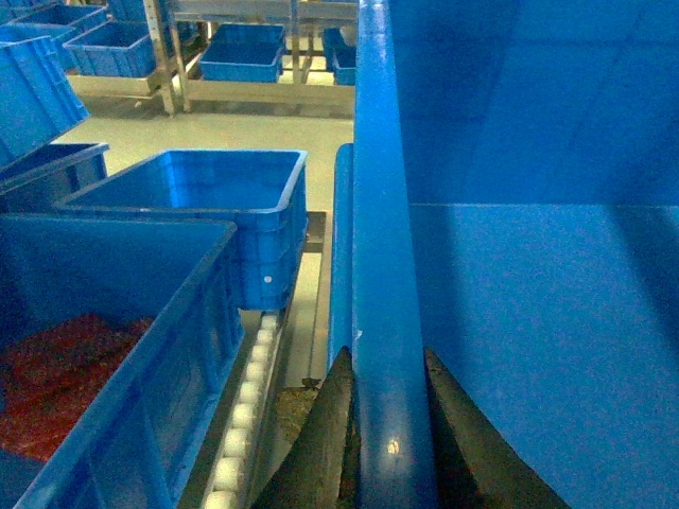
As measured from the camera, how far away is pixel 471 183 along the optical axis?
0.31m

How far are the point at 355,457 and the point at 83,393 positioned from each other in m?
0.49

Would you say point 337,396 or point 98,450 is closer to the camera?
point 337,396

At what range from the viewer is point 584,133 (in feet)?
0.89

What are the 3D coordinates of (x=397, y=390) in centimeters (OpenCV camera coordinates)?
(0.9, 2.5, 8.3)

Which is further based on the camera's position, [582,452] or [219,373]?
[219,373]

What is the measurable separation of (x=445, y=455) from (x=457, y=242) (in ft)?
0.79

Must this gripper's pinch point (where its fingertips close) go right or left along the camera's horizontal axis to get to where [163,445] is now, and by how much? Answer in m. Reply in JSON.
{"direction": "left", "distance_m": 0.162}

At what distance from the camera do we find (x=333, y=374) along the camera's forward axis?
0.284ft

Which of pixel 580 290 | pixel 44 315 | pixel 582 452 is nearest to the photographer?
pixel 582 452

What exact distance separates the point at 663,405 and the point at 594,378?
38mm

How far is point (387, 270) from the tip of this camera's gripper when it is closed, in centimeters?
2.1

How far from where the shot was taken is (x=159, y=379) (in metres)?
0.34

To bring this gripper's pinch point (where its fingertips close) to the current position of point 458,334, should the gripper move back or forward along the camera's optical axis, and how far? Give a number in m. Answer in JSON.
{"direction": "forward", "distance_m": 0.163}

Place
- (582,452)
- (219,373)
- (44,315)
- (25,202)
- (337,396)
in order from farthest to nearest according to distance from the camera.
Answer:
(25,202), (44,315), (219,373), (582,452), (337,396)

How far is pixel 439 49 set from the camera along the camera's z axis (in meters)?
0.22

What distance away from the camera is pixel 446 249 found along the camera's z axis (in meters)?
0.30

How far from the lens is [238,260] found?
60.9 cm

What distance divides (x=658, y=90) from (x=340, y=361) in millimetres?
259

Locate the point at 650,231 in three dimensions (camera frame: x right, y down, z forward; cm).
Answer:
(22.0, -2.4, 31.2)

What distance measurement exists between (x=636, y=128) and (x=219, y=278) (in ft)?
1.32

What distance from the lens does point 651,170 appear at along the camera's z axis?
0.975ft

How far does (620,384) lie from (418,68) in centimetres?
21.2

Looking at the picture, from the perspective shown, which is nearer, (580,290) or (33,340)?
(580,290)

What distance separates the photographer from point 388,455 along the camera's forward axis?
75 millimetres

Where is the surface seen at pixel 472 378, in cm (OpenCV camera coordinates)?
(7.1, 6.6, 24.7)

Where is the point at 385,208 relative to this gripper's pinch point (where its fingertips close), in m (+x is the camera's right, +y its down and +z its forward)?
(0.001, -0.037, 0.014)
